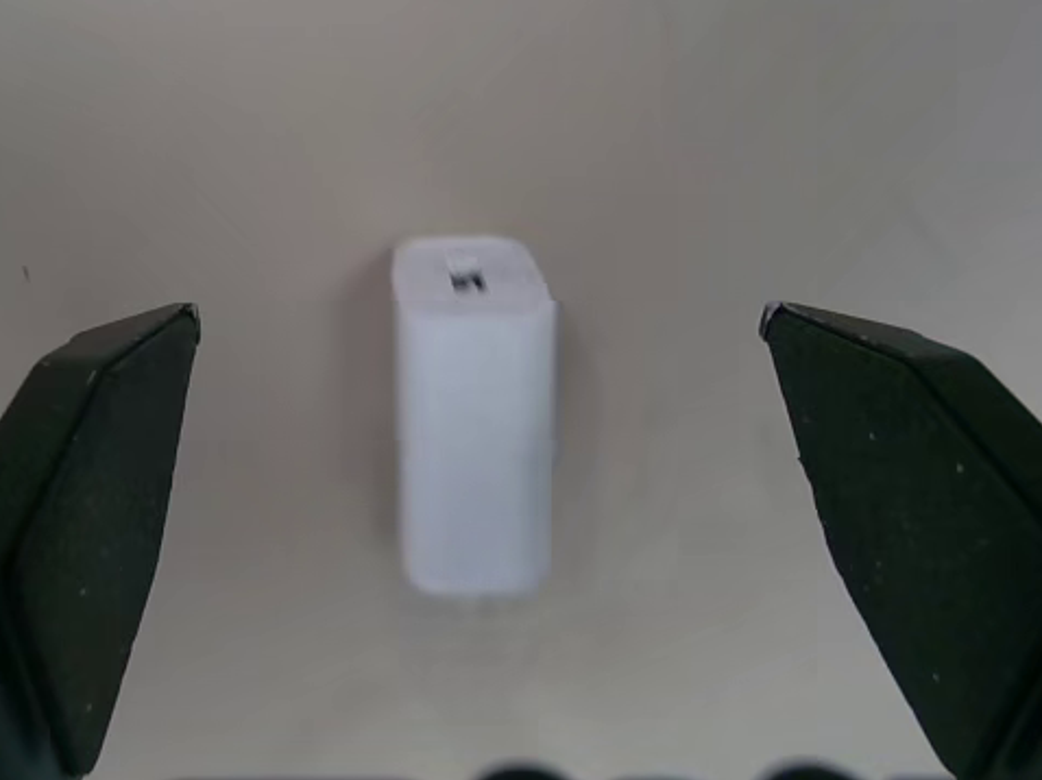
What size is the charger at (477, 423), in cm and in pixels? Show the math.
Real size: about 5.5 cm
Edge pixels: (472, 235), (482, 595)
Apparent size = sqrt((482 - 472)^2 + (595 - 235)^2) = 360 px
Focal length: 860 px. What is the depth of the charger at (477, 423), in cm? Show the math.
Depth = focal length * real size / apparent size = 860 * 5.5 / 360 = 13.1 cm
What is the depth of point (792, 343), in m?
0.10
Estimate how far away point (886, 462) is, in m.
0.08
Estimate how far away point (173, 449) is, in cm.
9.5
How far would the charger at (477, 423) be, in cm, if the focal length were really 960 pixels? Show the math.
Depth = focal length * real size / apparent size = 960 * 5.5 / 360 = 14.7 cm
